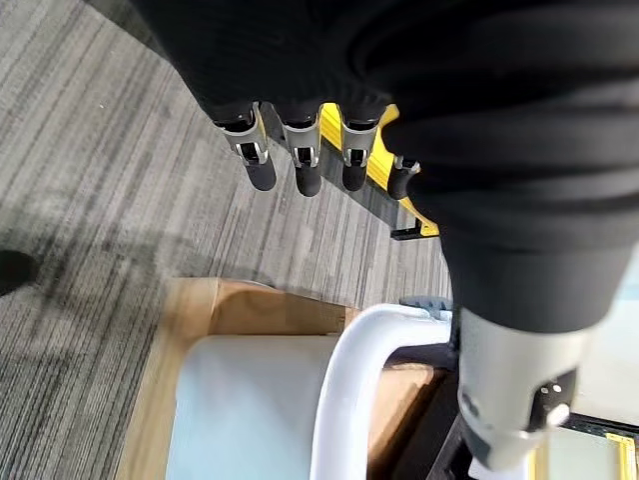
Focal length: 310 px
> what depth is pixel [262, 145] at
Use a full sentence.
Measured from the camera, pixel [262, 145] is 0.146 metres away.
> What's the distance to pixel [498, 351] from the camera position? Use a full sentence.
Looking through the camera, pixel [498, 351] is about 0.067 metres away.
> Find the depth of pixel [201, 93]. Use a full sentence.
Pixel [201, 93] appears at a camera distance of 0.086 metres.
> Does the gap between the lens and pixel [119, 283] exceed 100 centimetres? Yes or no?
no
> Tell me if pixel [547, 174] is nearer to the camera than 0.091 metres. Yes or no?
yes
